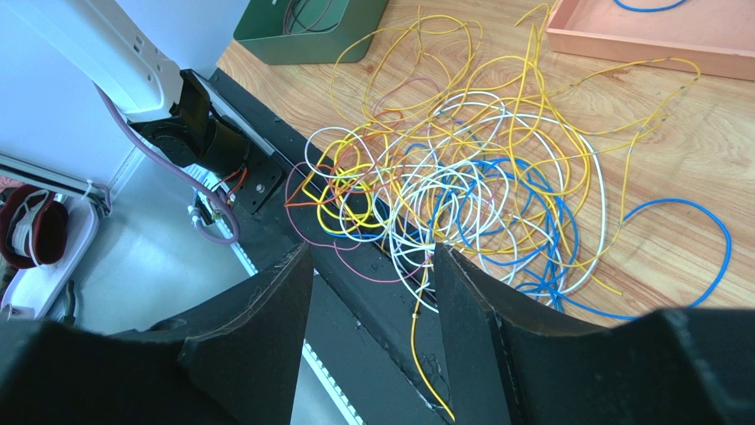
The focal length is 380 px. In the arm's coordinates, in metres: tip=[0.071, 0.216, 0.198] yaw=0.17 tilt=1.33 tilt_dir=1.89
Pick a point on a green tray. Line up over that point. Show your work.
Green tray: at (310, 40)
Spot straight below the gripper: (493, 315)
Error right in the image ≈ -0.167 m
Error up in the image ≈ 0.333 m
Image right, in the arm's axes = (cos(yaw), sin(yaw)) = (cos(0.17), sin(0.17)) = (0.986, 0.169)
Image up, in the arm's axes = (-sin(yaw), cos(yaw)) = (-0.169, 0.986)
Move = error right × image right + error up × image up = -0.167 × (0.986, 0.169) + 0.333 × (-0.169, 0.986) = (-0.221, 0.300) m
New position = tip + move = (0.071, 0.216) + (-0.221, 0.300) = (-0.150, 0.516) m
Length of the move = √((-0.221)² + 0.300²) = 0.373 m
Lined up before moving (within 0.02 m)? 0.373 ≥ 0.02, so no
